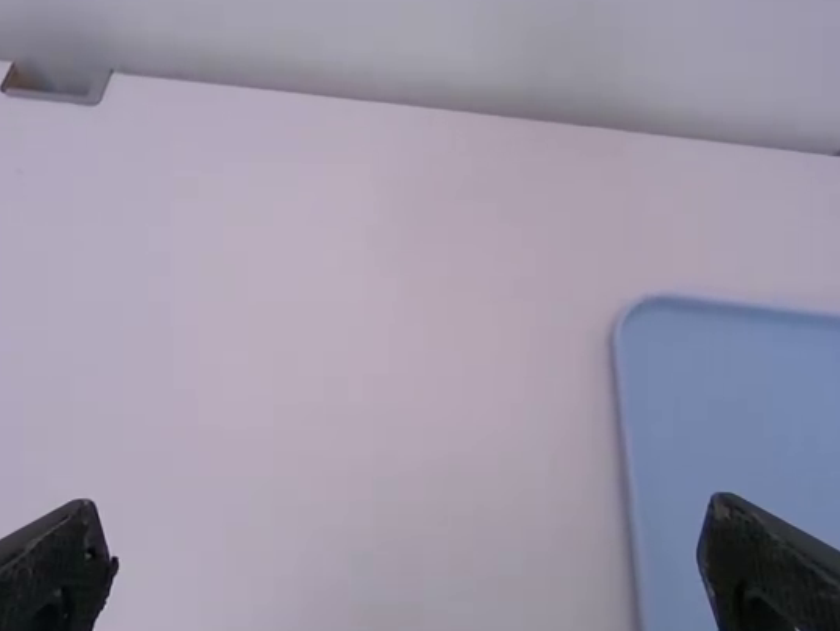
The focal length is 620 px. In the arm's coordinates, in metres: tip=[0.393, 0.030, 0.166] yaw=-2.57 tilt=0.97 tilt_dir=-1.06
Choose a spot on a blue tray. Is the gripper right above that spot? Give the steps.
Blue tray: pixel (767, 406)
Where the gripper would land: (362, 612)
Error right in the image ≈ 0.219 m
Error up in the image ≈ 0.103 m
Image right, in the arm's axes = (cos(yaw), sin(yaw)) = (cos(-2.57), sin(-2.57)) = (-0.841, -0.541)
Image up, in the arm's axes = (-sin(yaw), cos(yaw)) = (0.541, -0.841)
Move = error right × image right + error up × image up = 0.219 × (-0.841, -0.541) + 0.103 × (0.541, -0.841) = (-0.128, -0.205) m
Target = tip + move = (0.393, 0.030) + (-0.128, -0.205) = (0.265, -0.175) m
Distance to move = √((-0.128)² + (-0.205)²) = 0.242 m
Lined up (within 0.02 m)? 0.242 ≥ 0.02, so no
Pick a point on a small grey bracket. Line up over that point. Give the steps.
Small grey bracket: pixel (25, 81)
Where the gripper would land: (362, 612)
Error right in the image ≈ -0.237 m
Error up in the image ≈ 0.320 m
Image right, in the arm's axes = (cos(yaw), sin(yaw)) = (cos(-2.57), sin(-2.57)) = (-0.841, -0.541)
Image up, in the arm's axes = (-sin(yaw), cos(yaw)) = (0.541, -0.841)
Move = error right × image right + error up × image up = -0.237 × (-0.841, -0.541) + 0.320 × (0.541, -0.841) = (0.372, -0.141) m
Target = tip + move = (0.393, 0.030) + (0.372, -0.141) = (0.765, -0.111) m
Distance to move = √(0.372² + (-0.141)²) = 0.398 m
Lined up already (within 0.02 m)? 0.398 ≥ 0.02, so no
